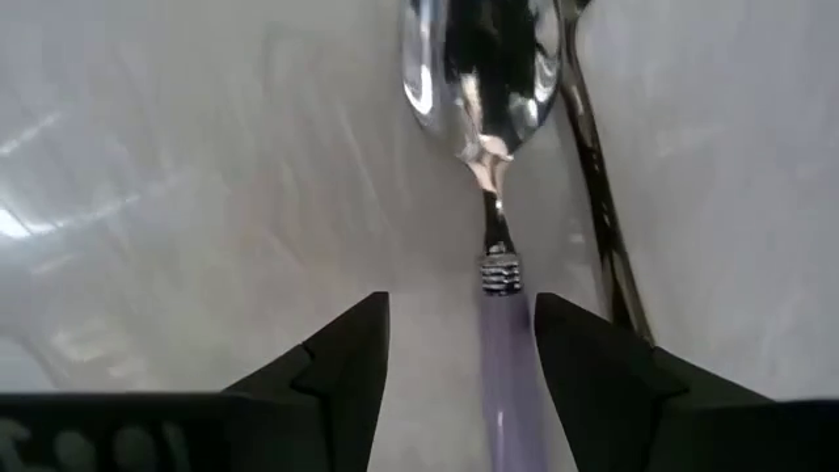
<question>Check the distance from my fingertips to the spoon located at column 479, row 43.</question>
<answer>64 millimetres.</answer>
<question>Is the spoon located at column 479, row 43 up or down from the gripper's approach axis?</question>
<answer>Up.</answer>
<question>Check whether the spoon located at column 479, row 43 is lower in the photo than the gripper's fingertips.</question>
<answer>No.</answer>
